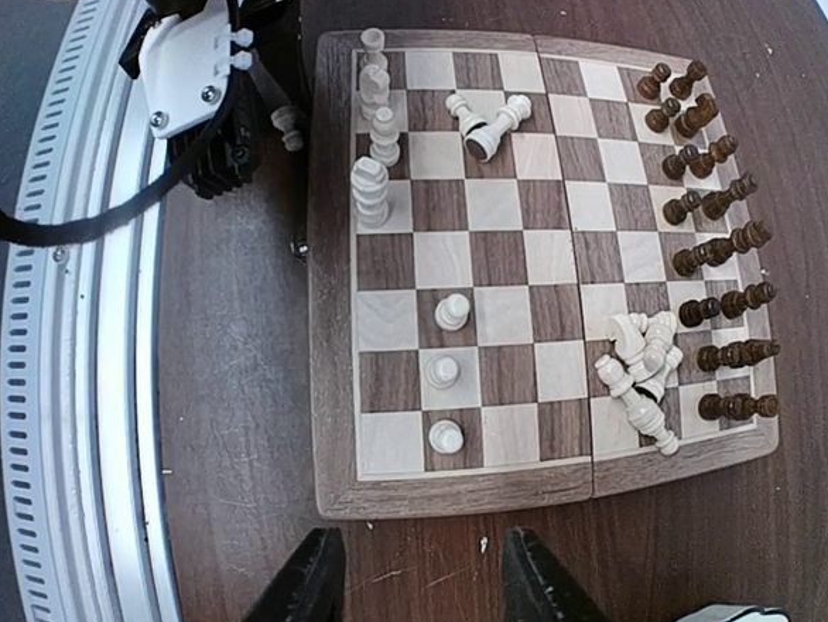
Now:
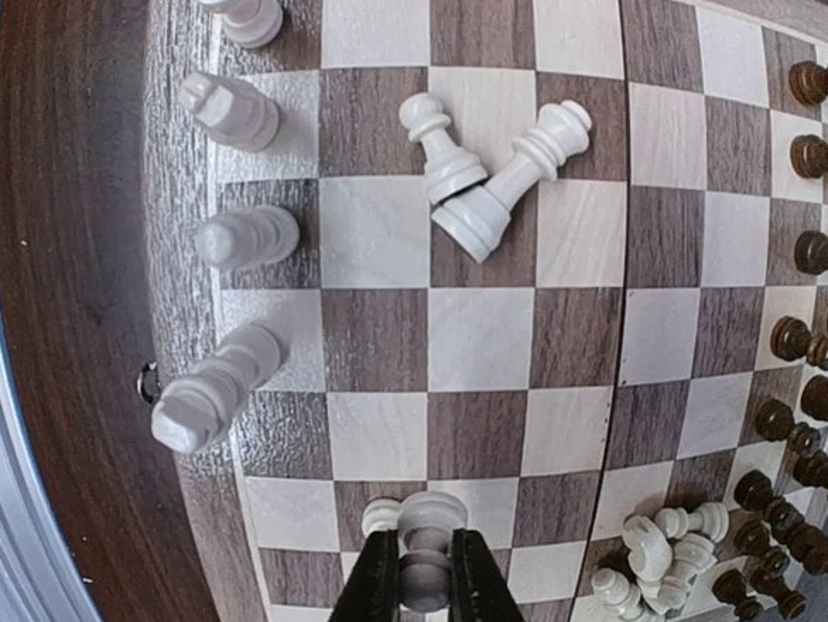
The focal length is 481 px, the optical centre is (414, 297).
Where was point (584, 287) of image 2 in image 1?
[542, 179]
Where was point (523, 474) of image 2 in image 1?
[530, 283]
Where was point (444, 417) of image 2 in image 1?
[479, 246]
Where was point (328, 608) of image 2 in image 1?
[407, 410]
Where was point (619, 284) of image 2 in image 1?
[560, 178]
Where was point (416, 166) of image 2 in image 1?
[454, 128]
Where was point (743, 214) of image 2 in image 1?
[623, 149]
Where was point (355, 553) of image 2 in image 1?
[428, 349]
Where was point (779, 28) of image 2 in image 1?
[628, 66]
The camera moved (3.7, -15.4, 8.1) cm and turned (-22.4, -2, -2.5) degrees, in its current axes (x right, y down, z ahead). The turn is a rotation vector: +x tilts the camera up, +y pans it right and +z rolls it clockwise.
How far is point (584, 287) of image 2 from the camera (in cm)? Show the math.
Match in image 1: (542, 179)
Lens distortion: small
Corrected for the turn = (542, 179) rotated by (22.4, 2, 2.5) degrees = (599, -50)
Parallax in y = -50 - 287 = -337 px
Pixels from centre = -50 - 297 = -347 px
Depth = (focal length * move down - pixels from centre * move ahead) / parallax = (481 * (-15.4) - (-347) * 8.1) / (-337) = (-7407.4 - (-2810.7)) / (-337) = -4596.7 / (-337) = 13.6 cm
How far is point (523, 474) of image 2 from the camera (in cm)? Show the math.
Match in image 1: (530, 283)
Lens distortion: too large to triangulate
Depth ≈ 14.3 cm
